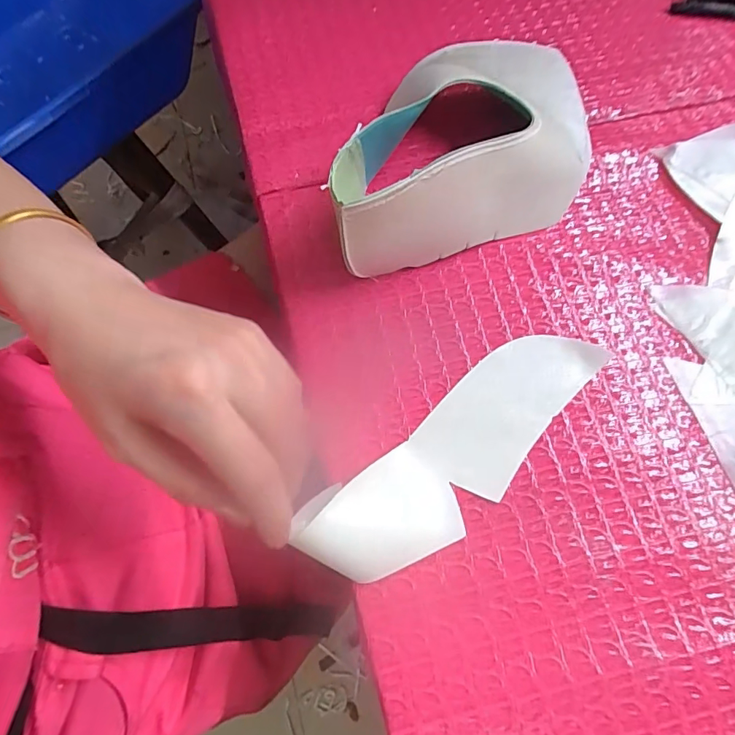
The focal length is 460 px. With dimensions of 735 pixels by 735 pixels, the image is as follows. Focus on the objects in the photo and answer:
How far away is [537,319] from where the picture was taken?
313 mm

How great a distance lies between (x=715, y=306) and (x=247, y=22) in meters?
0.481

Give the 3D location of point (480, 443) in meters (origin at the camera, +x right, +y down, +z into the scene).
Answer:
(0.068, 0.046, 0.278)

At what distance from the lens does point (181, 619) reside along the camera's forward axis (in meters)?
0.295

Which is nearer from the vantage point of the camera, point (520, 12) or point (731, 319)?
point (731, 319)

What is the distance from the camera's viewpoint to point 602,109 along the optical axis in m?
0.380

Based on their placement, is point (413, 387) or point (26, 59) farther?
point (26, 59)

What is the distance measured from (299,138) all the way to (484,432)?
0.901 feet

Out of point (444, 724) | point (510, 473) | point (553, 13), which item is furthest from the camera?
point (553, 13)

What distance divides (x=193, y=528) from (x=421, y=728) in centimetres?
20.0

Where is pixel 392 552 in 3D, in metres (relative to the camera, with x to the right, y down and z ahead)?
(0.014, 0.101, 0.250)

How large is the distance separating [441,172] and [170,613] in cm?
31.8

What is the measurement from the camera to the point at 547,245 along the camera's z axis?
332 millimetres

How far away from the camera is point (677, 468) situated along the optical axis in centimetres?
27.5

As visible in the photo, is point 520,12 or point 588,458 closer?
point 588,458

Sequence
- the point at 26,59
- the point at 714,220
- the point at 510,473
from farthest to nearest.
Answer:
the point at 26,59
the point at 714,220
the point at 510,473

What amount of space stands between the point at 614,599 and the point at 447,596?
0.091 meters

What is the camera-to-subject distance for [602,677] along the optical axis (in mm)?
235

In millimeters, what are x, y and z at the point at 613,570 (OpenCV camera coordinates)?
(137, 113, 255)

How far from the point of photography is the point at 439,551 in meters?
0.257

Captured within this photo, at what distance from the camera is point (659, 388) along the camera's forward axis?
11.51 inches

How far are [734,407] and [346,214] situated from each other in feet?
0.873

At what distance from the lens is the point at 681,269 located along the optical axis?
323 millimetres
